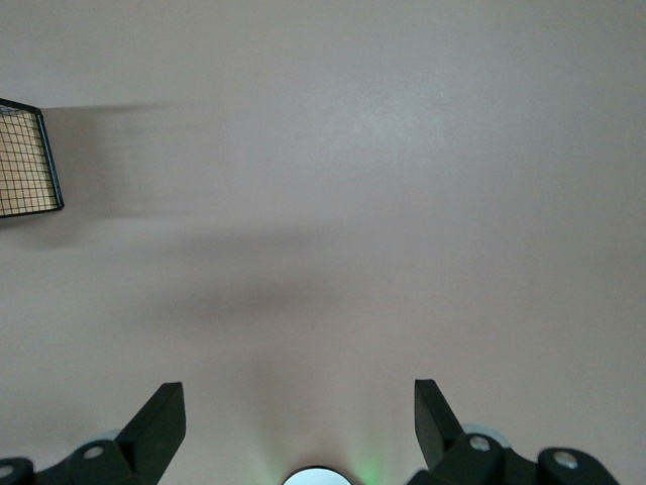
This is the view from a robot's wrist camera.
[request] Estimate depth: the point at (526, 410). (Unit: cm)
[reply] Roughly 69.6 cm
[request] depth from camera for the point at (18, 217)
(Unit: cm)
[reply] Roughly 63.1 cm
[request] Where along the depth axis is the point at (561, 430), counting from the camera? (Unit: cm)
[reply] Roughly 70.3 cm
[request] Checking: how far is the point at (405, 148) from my camera right now? (Unit: cm)
[reply] Roughly 60.8 cm
[request] Estimate, in the real 3D scene, the distance from the point at (561, 430) to the point at (566, 403). (Unit: cm)
[reply] Roughly 5.5 cm
[request] Depth estimate for the point at (247, 397), please. (Unit: cm)
[reply] Roughly 69.3 cm
[request] Where along the depth axis is the point at (566, 403), counting from the camera? (Unit: cm)
[reply] Roughly 69.3 cm
